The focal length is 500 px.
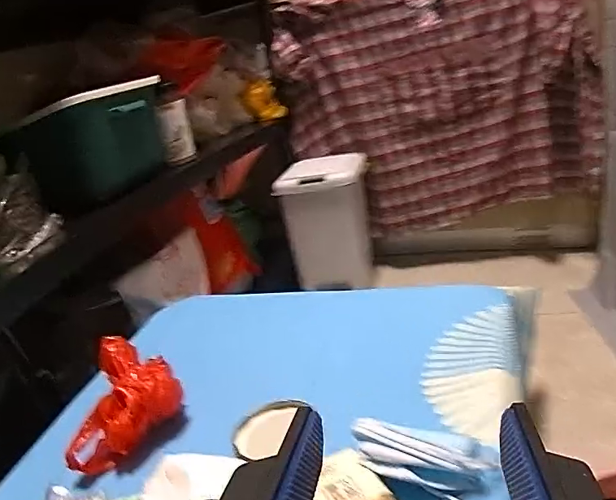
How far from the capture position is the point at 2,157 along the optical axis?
64.0 cm

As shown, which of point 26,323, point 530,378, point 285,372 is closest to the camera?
point 285,372

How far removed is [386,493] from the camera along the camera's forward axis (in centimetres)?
29.1

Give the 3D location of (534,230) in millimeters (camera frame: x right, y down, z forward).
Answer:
(632, -65, 1305)

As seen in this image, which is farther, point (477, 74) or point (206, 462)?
point (477, 74)

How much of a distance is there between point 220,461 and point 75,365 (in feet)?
1.55

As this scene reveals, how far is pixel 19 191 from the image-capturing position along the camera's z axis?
1.891 feet

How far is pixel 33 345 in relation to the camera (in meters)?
0.67

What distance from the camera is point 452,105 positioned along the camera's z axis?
1.18 meters

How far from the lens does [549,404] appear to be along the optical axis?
76.7 centimetres

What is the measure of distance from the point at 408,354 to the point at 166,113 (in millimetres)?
614

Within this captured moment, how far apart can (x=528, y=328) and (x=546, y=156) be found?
705 millimetres

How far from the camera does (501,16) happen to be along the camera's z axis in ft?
3.47

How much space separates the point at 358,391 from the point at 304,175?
763 mm

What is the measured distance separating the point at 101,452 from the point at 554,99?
3.866ft

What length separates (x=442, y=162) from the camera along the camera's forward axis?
1.23m

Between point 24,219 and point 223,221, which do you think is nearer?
point 24,219

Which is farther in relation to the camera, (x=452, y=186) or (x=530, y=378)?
(x=452, y=186)

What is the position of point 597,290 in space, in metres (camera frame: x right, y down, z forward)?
(0.673, 0.085, 1.026)

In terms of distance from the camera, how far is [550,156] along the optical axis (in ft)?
3.67

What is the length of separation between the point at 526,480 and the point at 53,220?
2.191ft

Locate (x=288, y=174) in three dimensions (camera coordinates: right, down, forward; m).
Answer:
(-0.051, -0.180, 1.195)

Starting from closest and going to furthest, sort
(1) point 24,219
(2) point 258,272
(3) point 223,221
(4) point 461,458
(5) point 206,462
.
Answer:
1. (4) point 461,458
2. (5) point 206,462
3. (1) point 24,219
4. (3) point 223,221
5. (2) point 258,272
